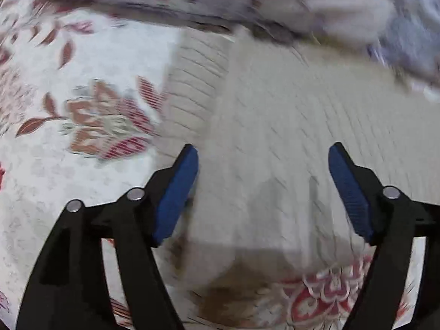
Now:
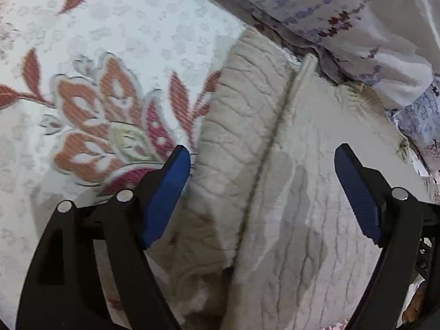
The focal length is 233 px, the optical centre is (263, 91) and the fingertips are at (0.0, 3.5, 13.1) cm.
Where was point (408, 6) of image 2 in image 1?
out of view
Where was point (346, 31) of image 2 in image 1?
out of view
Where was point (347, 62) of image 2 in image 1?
[290, 21]
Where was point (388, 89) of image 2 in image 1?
[347, 29]
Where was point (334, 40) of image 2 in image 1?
[264, 9]
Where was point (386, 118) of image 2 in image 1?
[365, 57]
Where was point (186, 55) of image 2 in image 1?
[147, 63]
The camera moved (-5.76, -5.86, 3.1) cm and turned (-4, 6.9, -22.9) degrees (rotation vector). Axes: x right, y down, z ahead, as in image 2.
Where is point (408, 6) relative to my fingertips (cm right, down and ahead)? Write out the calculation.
Match in image 1: out of view, so can't triangulate
Depth by eye ≈ 16.7 cm
Right of the camera ≈ 12.8 cm
Down from the camera ≈ -7.5 cm
Offset = (right, down, depth) - fingertips = (12.8, -7.5, 16.7) - (0.0, 3.5, 13.1) = (12.8, -11.0, 3.6) cm
If I closed now, would that point be between the fingertips? no
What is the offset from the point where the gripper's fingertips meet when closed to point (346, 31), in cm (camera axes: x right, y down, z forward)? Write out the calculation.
Match in image 1: out of view, so can't triangulate
Depth by eye ≈ 19.5 cm
Right of the camera ≈ 7.4 cm
Down from the camera ≈ -5.4 cm
Offset = (right, down, depth) - fingertips = (7.4, -5.4, 19.5) - (0.0, 3.5, 13.1) = (7.4, -8.9, 6.4) cm
If I closed now, would that point be between the fingertips? no
